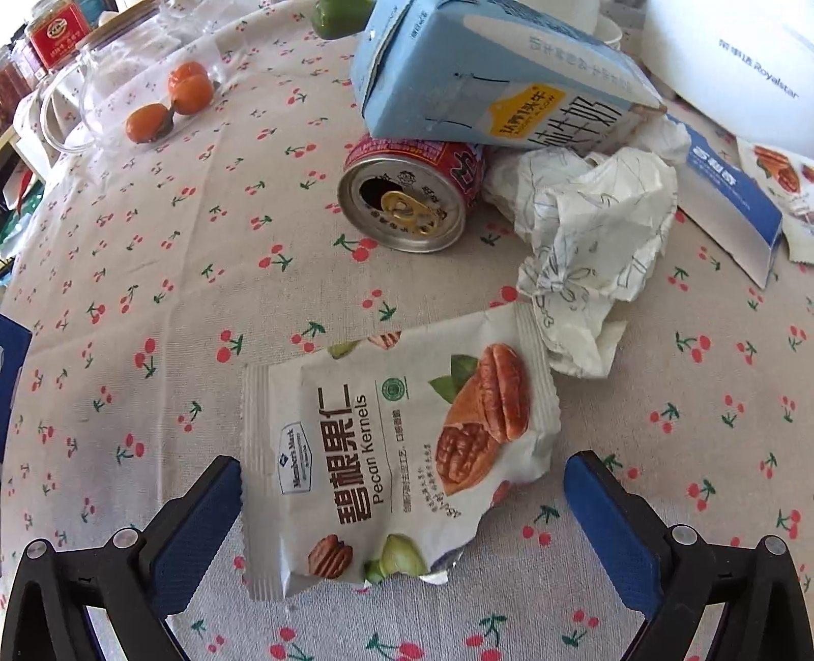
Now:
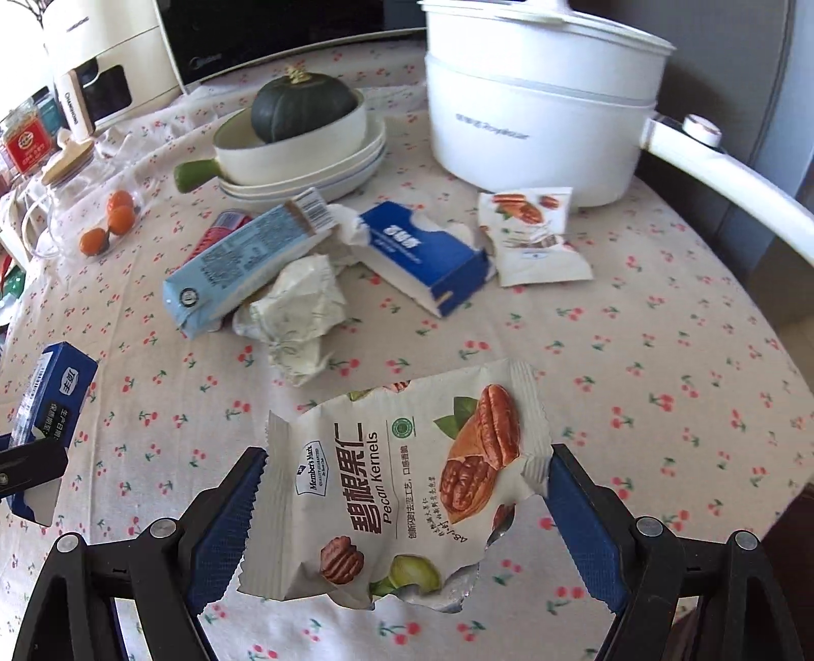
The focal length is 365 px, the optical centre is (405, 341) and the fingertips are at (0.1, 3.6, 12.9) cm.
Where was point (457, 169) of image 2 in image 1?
[697, 99]
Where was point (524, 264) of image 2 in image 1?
[807, 239]
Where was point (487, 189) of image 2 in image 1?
[739, 134]
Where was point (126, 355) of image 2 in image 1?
[221, 287]
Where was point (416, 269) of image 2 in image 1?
[749, 216]
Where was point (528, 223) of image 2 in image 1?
[785, 189]
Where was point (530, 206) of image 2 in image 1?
[791, 171]
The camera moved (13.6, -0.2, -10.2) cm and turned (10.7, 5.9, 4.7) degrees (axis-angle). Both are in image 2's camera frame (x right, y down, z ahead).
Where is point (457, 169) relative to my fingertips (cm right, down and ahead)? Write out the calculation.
Same point in image 1: (697, 99)
Lens distortion: too large to triangulate
Depth ≈ 30.6 cm
Right of the camera ≈ 4.8 cm
Down from the camera ≈ -15.8 cm
Offset = (right, down, depth) − fingertips = (4.8, -15.8, 30.6) − (0.1, 3.6, 12.9) = (4.7, -19.4, 17.7) cm
Between the fingers? no
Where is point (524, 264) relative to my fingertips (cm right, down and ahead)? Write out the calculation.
Same point in image 1: (807, 239)
Lens distortion: too large to triangulate
Depth ≈ 24.3 cm
Right of the camera ≈ 8.4 cm
Down from the camera ≈ -5.4 cm
Offset = (right, down, depth) − fingertips = (8.4, -5.4, 24.3) − (0.1, 3.6, 12.9) = (8.3, -9.0, 11.4) cm
Between the fingers? no
